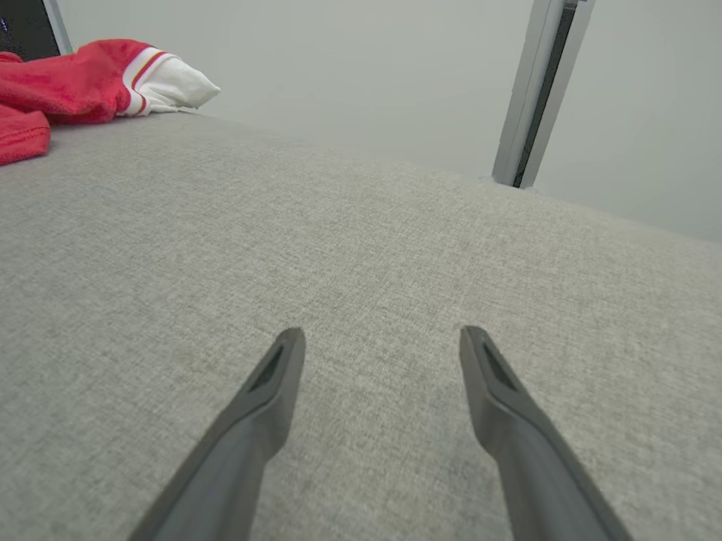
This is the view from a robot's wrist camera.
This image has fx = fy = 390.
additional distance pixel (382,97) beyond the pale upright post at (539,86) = 11 centimeters.
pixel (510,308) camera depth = 15 centimeters.
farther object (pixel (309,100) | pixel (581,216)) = Pixel (309,100).
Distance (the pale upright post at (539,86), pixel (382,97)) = 23 centimeters.
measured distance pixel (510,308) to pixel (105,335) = 14 centimeters.
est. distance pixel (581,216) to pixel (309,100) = 59 centimeters.
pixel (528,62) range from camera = 52 centimeters.
